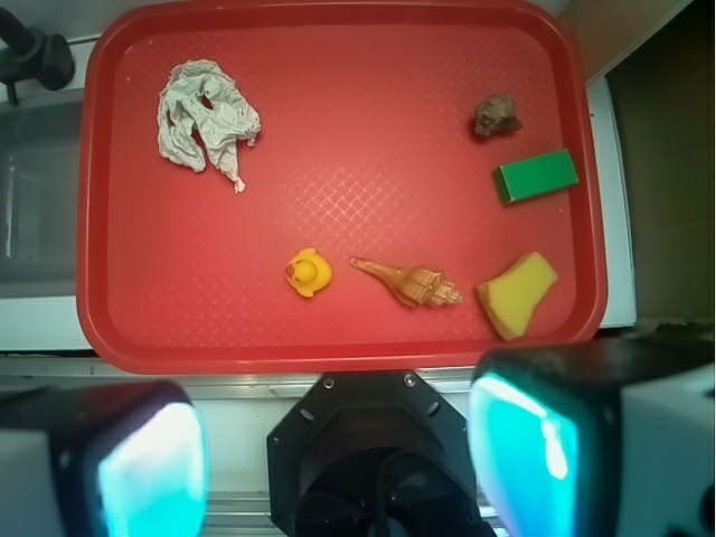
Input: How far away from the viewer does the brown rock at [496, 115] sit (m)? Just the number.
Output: 0.271
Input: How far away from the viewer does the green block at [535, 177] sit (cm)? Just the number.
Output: 28.4
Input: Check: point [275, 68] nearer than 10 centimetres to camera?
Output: No
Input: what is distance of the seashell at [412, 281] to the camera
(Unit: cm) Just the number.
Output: 27.1
